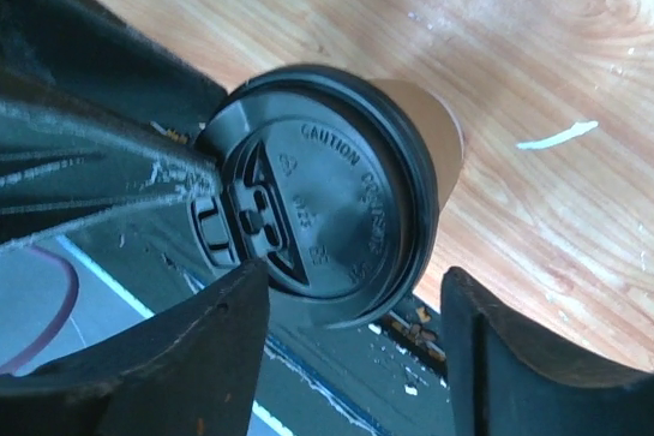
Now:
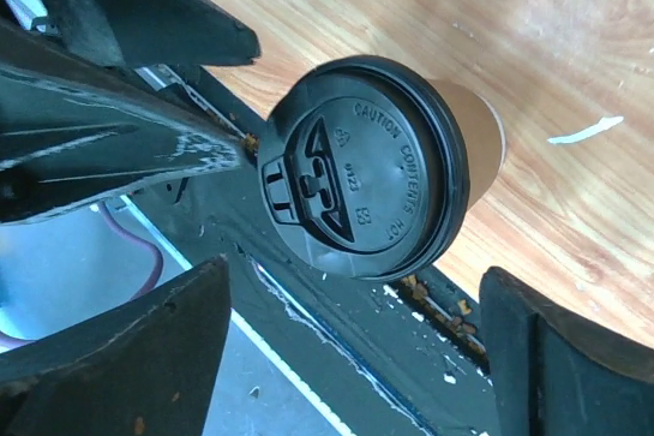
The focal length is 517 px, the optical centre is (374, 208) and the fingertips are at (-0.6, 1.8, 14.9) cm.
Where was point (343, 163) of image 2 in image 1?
[291, 195]
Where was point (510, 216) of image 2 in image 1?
[475, 226]
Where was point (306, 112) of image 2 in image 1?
[243, 135]
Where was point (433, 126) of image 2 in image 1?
[397, 148]
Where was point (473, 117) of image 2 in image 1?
[433, 123]
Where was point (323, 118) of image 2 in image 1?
[263, 142]
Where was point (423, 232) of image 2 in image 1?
[393, 270]
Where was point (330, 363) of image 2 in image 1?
[280, 378]
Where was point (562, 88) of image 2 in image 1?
[532, 89]
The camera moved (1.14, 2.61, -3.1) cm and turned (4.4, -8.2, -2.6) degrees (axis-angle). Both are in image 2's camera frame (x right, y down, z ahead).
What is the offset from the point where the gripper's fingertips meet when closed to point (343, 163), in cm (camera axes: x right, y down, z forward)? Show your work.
Same point in image 1: (291, 195)
Lens distortion: small
With the camera's turn undone = (291, 195) rotated by (-4.4, 8.2, 2.6) degrees = (365, 233)
Parallax in y = 233 - 163 = 70 px
Pixels from centre = 233 - 208 = 25 px
Depth = (focal length * move down - pixels from centre * move ahead) / parallax = (517 * 2.61 - 25 * (-3.1)) / 70 = (1349.37 - (-77.5)) / 70 = 1426.87 / 70 = 20.4 cm
Right of the camera = (x - centre x) * depth / focal length = (343 - 374) * 20.4 / 517 = -1.2 cm
Down from the camera = (y - centre y) * depth / focal length = (163 - 208) * 20.4 / 517 = -1.8 cm
Offset = (right, down, depth) - fingertips = (-1.2, -1.8, 20.4) - (-0.6, 1.8, 14.9) = (-0.6, -3.6, 5.5) cm
Between the fingers? no
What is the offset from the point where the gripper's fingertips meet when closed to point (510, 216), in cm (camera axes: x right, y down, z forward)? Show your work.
Same point in image 1: (475, 226)
Lens distortion: small
With the camera's turn undone = (475, 226) rotated by (-4.4, 8.2, 2.6) degrees = (554, 274)
Parallax in y = 274 - 216 = 58 px
Pixels from centre = 274 - 208 = 66 px
Depth = (focal length * move down - pixels from centre * move ahead) / parallax = (517 * 2.61 - 66 * (-3.1)) / 58 = (1349.37 - (-204.6)) / 58 = 1553.97 / 58 = 26.8 cm
Right of the camera = (x - centre x) * depth / focal length = (510 - 374) * 26.8 / 517 = 7.0 cm
Down from the camera = (y - centre y) * depth / focal length = (216 - 208) * 26.8 / 517 = 0.4 cm
Offset = (right, down, depth) - fingertips = (7.0, 0.4, 26.8) - (-0.6, 1.8, 14.9) = (7.6, -1.4, 11.9) cm
Between the fingers? no
